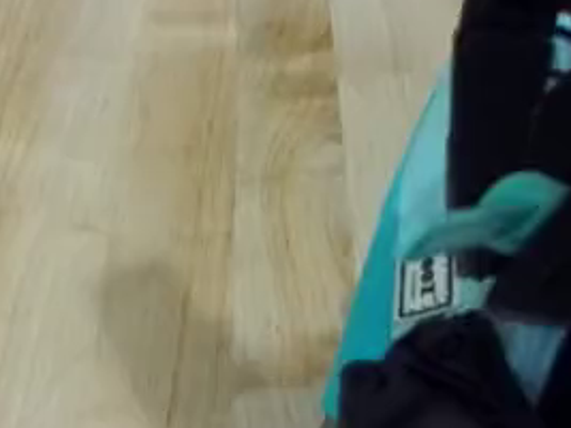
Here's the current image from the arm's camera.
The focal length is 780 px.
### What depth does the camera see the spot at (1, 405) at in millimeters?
250 millimeters

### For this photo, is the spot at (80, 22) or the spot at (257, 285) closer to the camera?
the spot at (257, 285)

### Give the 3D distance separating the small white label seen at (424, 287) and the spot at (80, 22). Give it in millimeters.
271 millimeters

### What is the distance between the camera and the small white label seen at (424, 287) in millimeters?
180 millimeters

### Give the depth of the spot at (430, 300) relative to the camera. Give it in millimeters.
178 millimeters

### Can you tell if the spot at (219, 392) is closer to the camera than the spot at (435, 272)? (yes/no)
no

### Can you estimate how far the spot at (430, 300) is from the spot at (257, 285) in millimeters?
113 millimeters

